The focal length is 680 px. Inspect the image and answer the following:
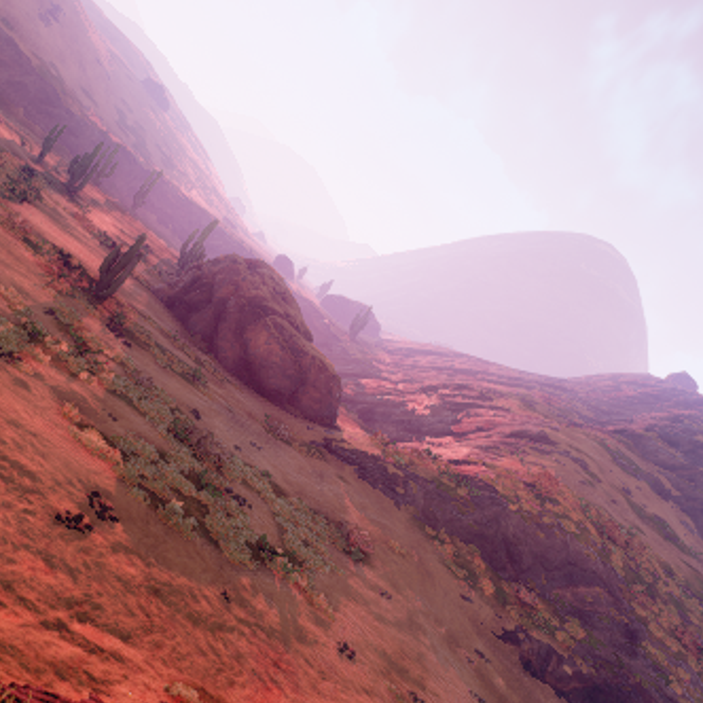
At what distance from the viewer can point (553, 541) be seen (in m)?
31.5

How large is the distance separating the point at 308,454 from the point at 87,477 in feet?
54.5

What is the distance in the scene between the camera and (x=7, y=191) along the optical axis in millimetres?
28797

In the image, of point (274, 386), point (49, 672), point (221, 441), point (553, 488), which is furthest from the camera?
point (553, 488)

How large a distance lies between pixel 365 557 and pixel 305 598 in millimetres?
6826

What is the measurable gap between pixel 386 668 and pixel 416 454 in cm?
1817

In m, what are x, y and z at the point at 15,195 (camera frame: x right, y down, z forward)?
(-15.23, -6.90, 30.02)

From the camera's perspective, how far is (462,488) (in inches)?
1256

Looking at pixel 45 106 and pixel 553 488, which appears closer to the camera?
pixel 553 488

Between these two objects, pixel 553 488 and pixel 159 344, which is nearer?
pixel 159 344

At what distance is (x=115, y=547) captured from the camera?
10870 millimetres

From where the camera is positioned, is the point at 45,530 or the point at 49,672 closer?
the point at 49,672

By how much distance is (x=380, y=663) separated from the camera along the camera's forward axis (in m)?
15.3

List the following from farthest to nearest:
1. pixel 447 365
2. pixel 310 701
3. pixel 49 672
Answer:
1. pixel 447 365
2. pixel 310 701
3. pixel 49 672

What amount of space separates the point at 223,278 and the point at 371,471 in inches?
499

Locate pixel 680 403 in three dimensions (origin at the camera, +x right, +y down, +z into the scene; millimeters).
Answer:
(33871, 6129, 75974)

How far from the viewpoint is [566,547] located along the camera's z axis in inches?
1253

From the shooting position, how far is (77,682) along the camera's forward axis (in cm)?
688

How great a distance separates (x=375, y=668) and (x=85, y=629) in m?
8.52

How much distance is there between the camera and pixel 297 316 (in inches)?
1420

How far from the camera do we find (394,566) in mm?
23113

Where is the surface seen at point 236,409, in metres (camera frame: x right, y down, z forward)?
(-4.65, 2.41, 26.35)

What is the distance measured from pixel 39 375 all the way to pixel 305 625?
8.21 m
